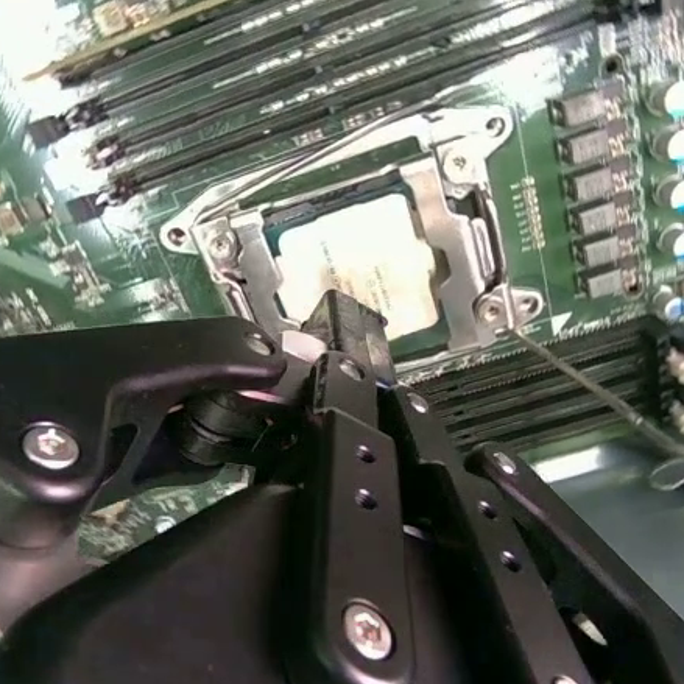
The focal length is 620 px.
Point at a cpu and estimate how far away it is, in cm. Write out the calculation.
Location: (354, 260)
Opposite edges: (282, 302), (433, 252)
Apparent size = √((433 - 282)² + (302 - 252)²) = 159 px
Real size ≈ 4.7 cm
Distance from the camera = focal length × real size / apparent size = 620 × 4.7 / 159 = 18.3 cm
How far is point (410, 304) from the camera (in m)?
0.186
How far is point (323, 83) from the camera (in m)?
0.161
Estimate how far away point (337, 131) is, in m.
0.168
